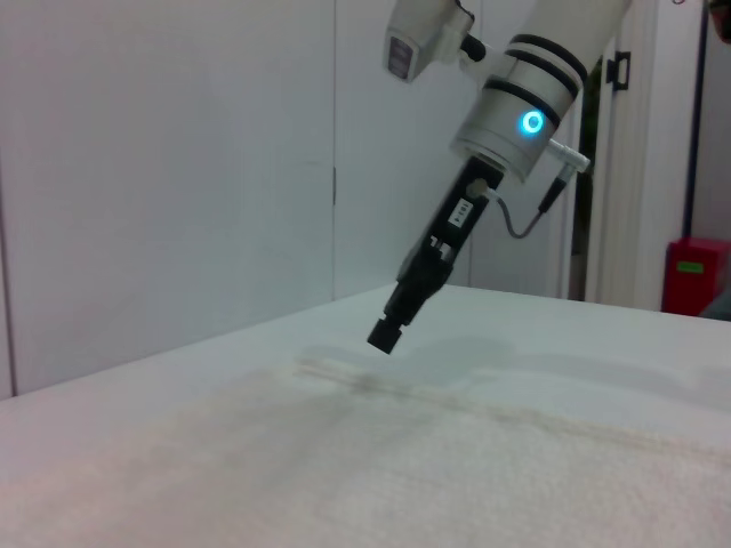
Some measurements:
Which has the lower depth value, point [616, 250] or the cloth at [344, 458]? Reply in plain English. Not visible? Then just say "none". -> Of point [616, 250] and the cloth at [344, 458], the shallower in depth is the cloth at [344, 458].
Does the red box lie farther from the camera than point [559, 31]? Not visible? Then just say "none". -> yes
